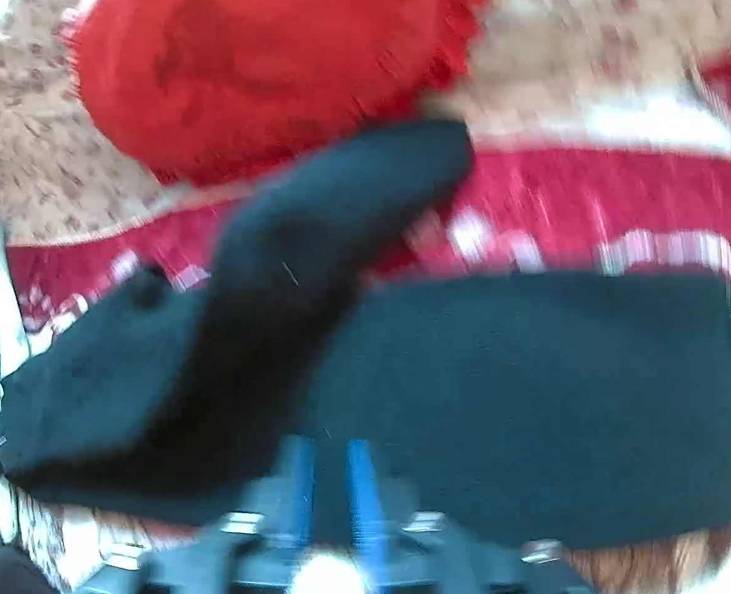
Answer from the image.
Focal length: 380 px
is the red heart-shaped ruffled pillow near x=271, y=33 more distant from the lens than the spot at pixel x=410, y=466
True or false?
true
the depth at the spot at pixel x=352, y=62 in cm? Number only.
28.5
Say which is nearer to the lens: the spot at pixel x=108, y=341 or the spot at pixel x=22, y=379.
spot at pixel x=108, y=341
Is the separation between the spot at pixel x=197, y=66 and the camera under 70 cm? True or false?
true
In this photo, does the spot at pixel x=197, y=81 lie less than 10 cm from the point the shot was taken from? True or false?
false
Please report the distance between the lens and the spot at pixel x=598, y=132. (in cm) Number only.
22.9
